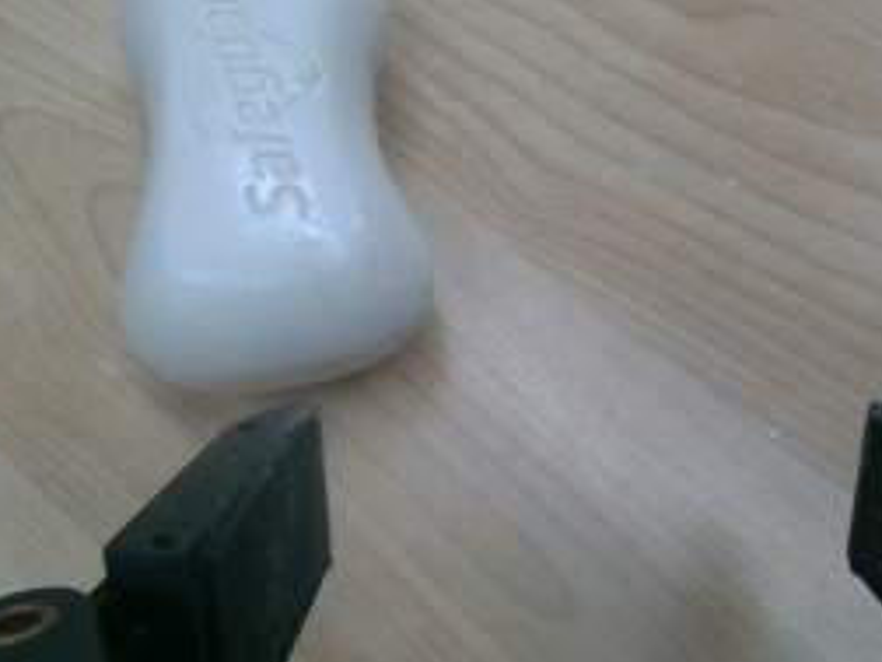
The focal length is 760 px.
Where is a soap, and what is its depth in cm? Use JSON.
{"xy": [278, 285], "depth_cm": 11.7}
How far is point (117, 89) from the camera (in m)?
0.162
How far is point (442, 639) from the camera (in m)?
0.125
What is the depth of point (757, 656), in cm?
12.5
